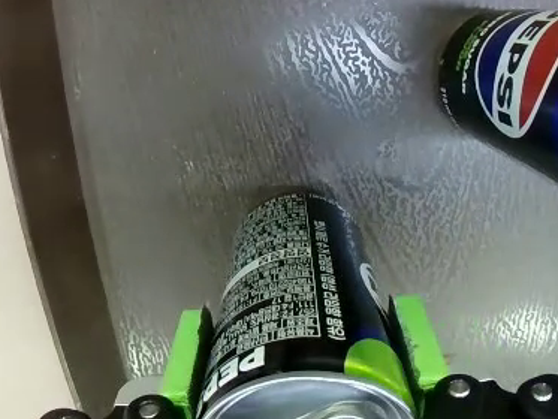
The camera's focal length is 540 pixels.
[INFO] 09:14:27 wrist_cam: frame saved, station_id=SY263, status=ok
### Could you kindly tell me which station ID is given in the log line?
SY263

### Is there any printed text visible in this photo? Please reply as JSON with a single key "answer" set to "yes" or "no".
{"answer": "yes"}

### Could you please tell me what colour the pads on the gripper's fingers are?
Bright green

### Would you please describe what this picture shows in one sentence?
A gripper with green pads holds a dark Pepsi can over a shiny grey surface, with another Pepsi can partly in view at the upper right.

### How far off is the spot at column 379, row 27 from whoever took this picture (meters)?
That's 0.195m.

